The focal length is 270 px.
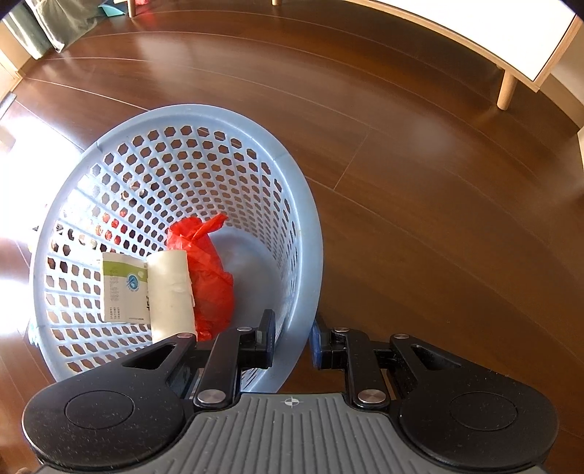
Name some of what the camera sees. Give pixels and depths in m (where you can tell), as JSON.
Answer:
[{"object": "small green-and-white packet", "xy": [124, 288]}, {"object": "white roll", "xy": [170, 292]}, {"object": "dark wooden floor", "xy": [438, 218], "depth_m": 0.377}, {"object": "red bag", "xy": [208, 277]}]

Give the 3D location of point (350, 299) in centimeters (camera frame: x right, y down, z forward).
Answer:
(7.6, 5.8, 35.4)

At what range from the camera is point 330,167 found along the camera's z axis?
1.342 ft

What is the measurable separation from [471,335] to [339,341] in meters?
0.34

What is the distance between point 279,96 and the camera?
0.47 meters

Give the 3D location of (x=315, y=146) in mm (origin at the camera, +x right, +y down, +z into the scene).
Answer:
(37, -180, 423)

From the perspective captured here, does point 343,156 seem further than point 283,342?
Yes

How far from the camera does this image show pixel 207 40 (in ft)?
1.82

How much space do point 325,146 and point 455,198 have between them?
0.764ft

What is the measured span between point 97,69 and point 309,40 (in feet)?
2.41

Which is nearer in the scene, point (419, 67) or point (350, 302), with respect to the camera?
point (350, 302)

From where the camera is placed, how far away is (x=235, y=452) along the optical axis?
0.129 ft

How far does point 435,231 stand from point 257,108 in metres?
0.38

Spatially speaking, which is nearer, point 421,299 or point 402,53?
point 421,299

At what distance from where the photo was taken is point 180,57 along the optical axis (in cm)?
53.8

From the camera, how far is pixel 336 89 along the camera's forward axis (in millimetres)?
463

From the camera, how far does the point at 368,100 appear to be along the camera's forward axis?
1.479 ft

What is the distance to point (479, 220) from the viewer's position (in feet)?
1.22
